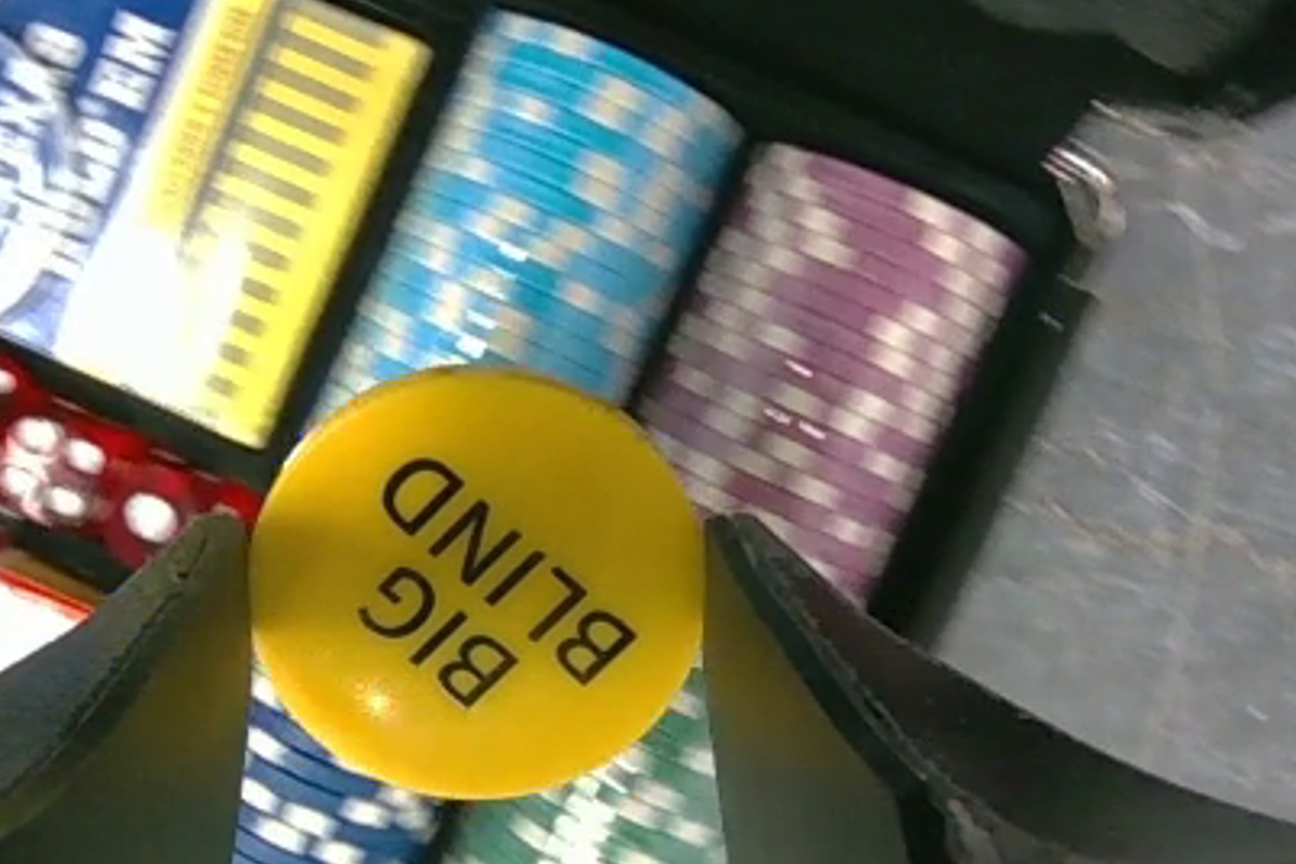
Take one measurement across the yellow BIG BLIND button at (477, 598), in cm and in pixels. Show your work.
Actual size: about 4.7 cm
Opposite edges: (477, 369), (477, 797)
Size in pixels = 797 - 369 = 428 px
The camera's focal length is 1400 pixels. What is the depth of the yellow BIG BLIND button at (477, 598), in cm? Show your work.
Depth = focal length * actual size / size in pixels = 1400 * 4.7 / 428 = 15.4 cm
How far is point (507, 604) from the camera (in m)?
0.15
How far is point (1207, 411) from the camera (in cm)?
23.1
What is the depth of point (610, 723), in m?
0.15
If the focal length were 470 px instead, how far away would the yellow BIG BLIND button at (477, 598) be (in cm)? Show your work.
Depth = focal length * actual size / size in pixels = 470 * 4.7 / 428 = 5.2 cm
